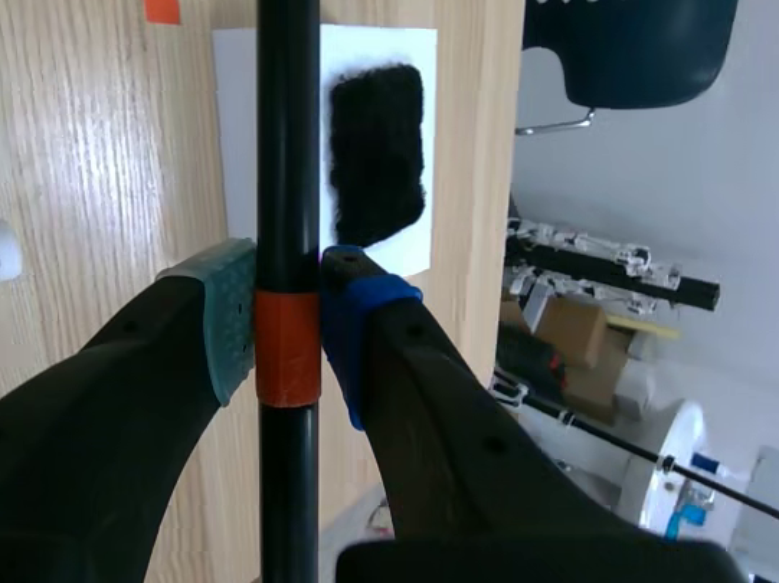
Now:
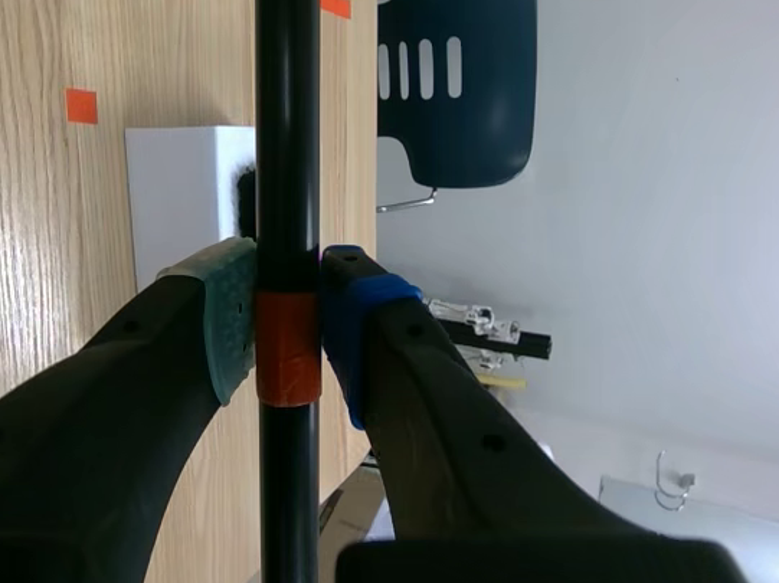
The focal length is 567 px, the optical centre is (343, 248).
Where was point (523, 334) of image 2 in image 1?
[684, 280]
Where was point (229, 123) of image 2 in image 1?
[337, 21]
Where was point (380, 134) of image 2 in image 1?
[529, 45]
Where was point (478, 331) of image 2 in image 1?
[630, 272]
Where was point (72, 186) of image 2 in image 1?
[153, 96]
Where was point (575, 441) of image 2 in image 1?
[733, 401]
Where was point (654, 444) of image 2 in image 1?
out of view
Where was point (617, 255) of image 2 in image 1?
out of view
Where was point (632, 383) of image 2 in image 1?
out of view
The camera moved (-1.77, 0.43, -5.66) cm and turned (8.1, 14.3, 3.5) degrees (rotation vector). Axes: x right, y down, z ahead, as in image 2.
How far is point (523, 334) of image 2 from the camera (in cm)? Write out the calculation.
Same point in image 1: (684, 280)
Lens distortion: small
With the camera's turn undone = (684, 280) rotated by (-8.1, -14.3, -3.5) degrees = (520, 339)
Shift in y = 339 − 334 = 5 px, too small to triangulate
Depth ≈ 183.5 cm
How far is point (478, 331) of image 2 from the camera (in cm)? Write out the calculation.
Same point in image 1: (630, 272)
Lens distortion: small
With the camera's turn undone = (630, 272) rotated by (-8.1, -14.3, -3.5) degrees = (475, 336)
Shift in y = 336 − 331 = 5 px, too small to triangulate
Depth ≈ 185.1 cm
